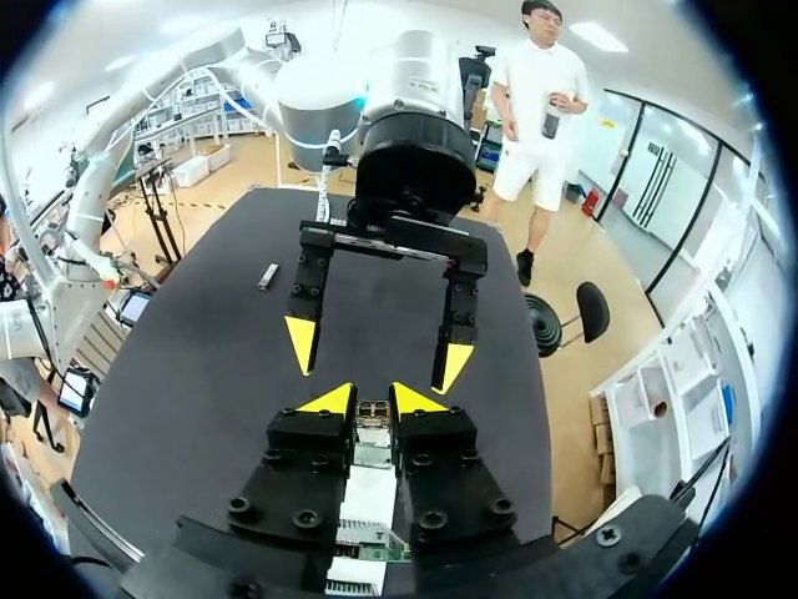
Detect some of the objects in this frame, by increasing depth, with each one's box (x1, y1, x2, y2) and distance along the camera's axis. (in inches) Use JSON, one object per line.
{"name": "black round stool", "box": [524, 282, 610, 358], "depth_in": 37.6}
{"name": "white storage box", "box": [173, 156, 209, 187], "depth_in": 84.0}
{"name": "white storage box", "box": [207, 145, 231, 172], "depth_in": 97.1}
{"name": "red fire extinguisher", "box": [582, 188, 600, 217], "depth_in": 114.1}

